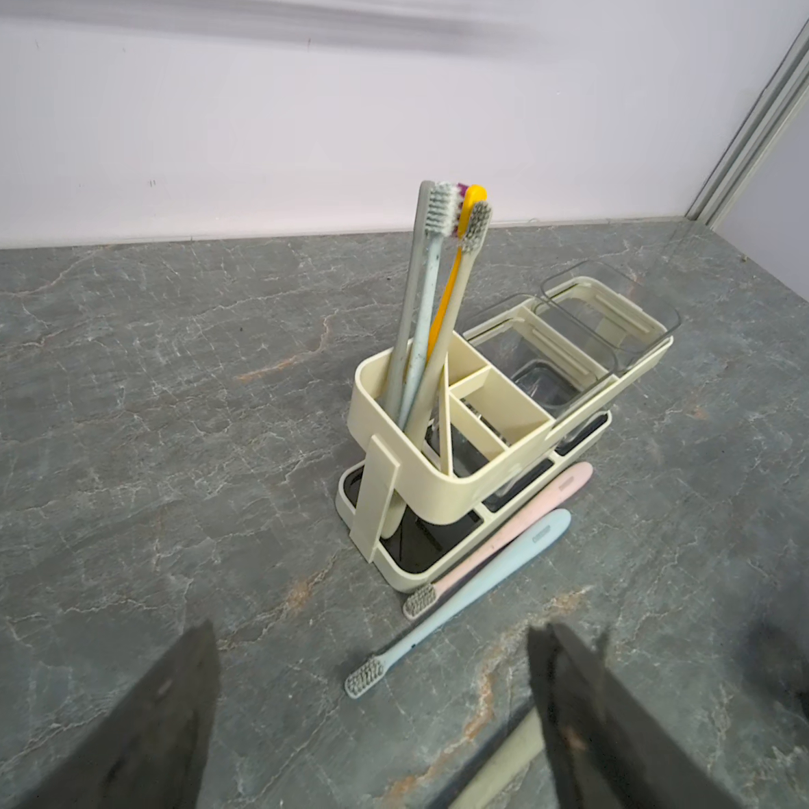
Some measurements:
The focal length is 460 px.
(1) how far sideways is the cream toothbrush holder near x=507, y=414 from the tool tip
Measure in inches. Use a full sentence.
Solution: The left-right offset of the cream toothbrush holder near x=507, y=414 with respect to the end effector is 3.0 in right.
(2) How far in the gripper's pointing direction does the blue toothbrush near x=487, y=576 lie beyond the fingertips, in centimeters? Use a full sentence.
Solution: Depth-wise, along the approach, the blue toothbrush near x=487, y=576 lies in front of the fingers by 14.5 cm.
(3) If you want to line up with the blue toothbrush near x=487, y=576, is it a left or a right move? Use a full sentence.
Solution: Relative to my fingers, the blue toothbrush near x=487, y=576 is on my right.
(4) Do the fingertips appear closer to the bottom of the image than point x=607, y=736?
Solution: No.
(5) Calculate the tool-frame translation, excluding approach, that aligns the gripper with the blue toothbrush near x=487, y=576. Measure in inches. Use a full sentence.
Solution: The in-plane displacement from the gripper axis to the blue toothbrush near x=487, y=576 amounts to 2.9 in right and 5.4 in down.
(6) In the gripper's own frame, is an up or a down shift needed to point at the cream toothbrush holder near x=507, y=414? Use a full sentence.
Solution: To aim directly at the cream toothbrush holder near x=507, y=414, the end effector must shift, in its own frame, down.
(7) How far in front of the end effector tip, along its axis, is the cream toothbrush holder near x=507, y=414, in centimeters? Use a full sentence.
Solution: The axial distance from the jaws to the cream toothbrush holder near x=507, y=414 is 15.4 cm.
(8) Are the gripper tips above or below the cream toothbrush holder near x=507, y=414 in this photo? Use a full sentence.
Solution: In the photo, the gripper tips are below the cream toothbrush holder near x=507, y=414.
